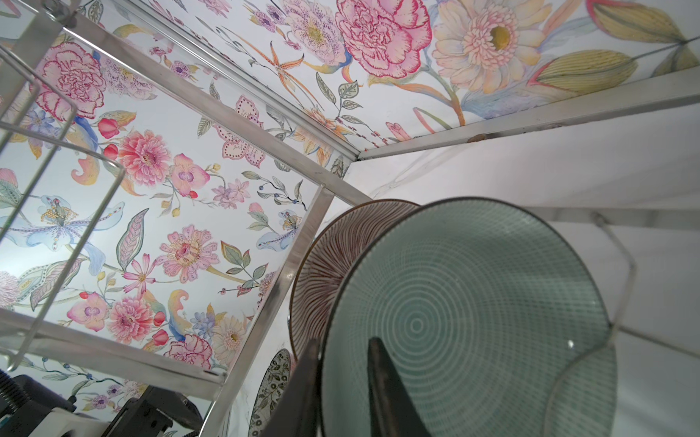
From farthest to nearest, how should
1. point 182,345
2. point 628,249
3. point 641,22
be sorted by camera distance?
point 182,345
point 641,22
point 628,249

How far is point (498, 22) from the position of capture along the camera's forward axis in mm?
224

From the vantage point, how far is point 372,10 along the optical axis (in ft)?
0.931

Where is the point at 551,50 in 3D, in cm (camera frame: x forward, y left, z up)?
(22.3, -17.6, 13.8)

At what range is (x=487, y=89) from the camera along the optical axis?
0.974 ft

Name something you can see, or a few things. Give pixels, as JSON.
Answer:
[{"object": "pink radial-lined bowl", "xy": [332, 258]}]

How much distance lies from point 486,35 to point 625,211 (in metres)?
0.182

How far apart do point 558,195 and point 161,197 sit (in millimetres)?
800

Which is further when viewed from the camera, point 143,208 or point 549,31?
point 143,208

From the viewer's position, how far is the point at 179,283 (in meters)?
0.698

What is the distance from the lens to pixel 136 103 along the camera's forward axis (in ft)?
1.973

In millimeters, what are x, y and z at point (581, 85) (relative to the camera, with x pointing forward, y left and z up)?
(233, -209, 113)

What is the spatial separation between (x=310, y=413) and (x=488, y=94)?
34.6 centimetres

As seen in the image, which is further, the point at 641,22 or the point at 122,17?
the point at 122,17

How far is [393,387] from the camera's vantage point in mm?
71

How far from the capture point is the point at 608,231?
0.527 ft

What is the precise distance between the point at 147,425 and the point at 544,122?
509 millimetres

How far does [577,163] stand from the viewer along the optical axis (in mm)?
196
